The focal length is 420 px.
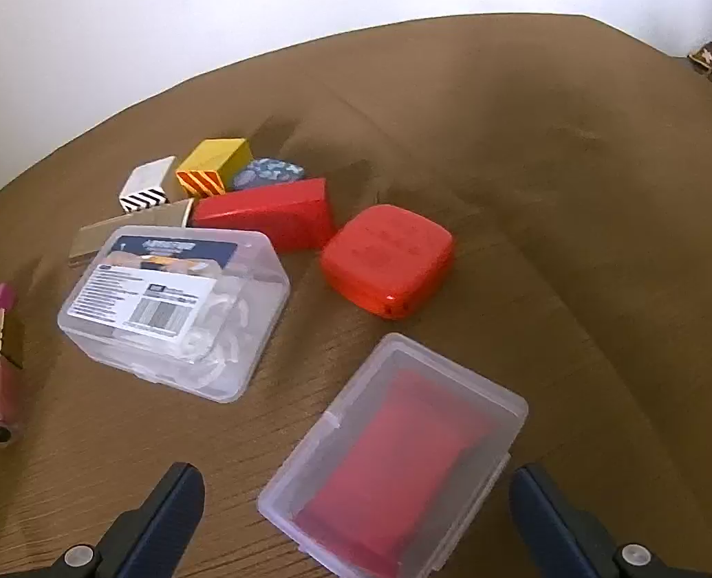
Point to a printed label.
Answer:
(174, 311)

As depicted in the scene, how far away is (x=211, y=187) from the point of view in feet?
0.800

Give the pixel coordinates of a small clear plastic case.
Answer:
[394,469]

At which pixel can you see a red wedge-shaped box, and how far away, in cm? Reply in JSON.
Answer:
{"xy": [267, 215], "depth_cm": 21.2}

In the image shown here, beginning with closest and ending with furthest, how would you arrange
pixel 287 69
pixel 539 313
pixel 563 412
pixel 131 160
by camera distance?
pixel 563 412 → pixel 539 313 → pixel 131 160 → pixel 287 69

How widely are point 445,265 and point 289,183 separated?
0.300 feet

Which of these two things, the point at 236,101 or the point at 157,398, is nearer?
the point at 157,398

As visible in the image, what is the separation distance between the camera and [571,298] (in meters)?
0.182

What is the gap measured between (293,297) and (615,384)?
0.152 metres

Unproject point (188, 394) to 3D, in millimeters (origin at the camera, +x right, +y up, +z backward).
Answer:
(-76, -46, -179)

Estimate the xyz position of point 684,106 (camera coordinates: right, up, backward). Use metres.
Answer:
(0.327, 0.201, -0.307)

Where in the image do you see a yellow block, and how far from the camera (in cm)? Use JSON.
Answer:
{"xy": [213, 163], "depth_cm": 23.9}

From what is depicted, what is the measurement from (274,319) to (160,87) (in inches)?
15.60

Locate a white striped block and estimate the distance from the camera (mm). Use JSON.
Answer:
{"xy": [148, 187], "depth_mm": 247}

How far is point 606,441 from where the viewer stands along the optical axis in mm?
137

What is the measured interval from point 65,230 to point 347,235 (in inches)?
10.11

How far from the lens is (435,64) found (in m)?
0.370

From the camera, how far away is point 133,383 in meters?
0.187

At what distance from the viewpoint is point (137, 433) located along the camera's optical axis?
0.554 ft

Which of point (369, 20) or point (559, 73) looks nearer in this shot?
point (559, 73)

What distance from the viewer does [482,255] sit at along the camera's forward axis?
205 mm

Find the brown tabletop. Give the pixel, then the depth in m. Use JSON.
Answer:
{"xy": [600, 297], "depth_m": 0.180}

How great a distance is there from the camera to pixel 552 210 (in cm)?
22.1
